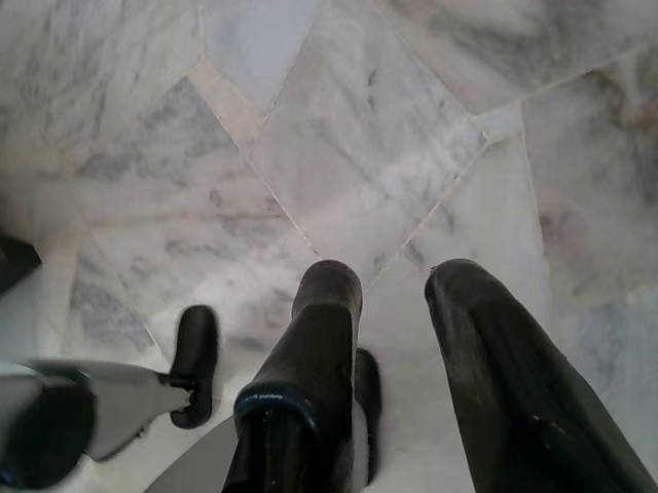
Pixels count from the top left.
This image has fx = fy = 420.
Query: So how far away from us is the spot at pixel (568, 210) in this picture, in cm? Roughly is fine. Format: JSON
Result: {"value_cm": 59}
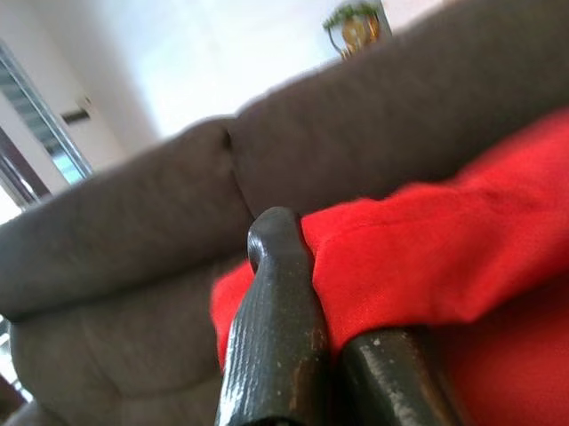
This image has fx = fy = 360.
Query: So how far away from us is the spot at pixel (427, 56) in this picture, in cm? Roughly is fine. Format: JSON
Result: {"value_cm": 41}
